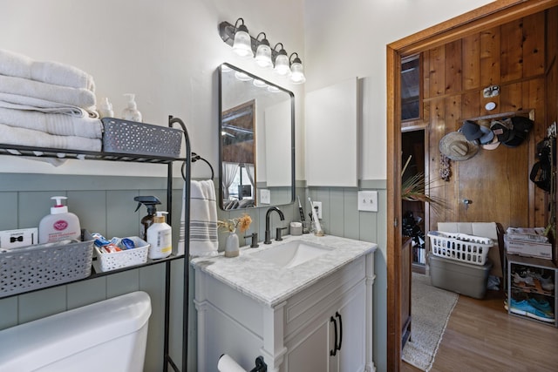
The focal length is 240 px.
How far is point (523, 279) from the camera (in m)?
2.172
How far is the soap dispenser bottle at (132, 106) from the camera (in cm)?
78.6
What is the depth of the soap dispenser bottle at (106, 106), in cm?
73.2
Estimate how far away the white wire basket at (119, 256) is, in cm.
70.9
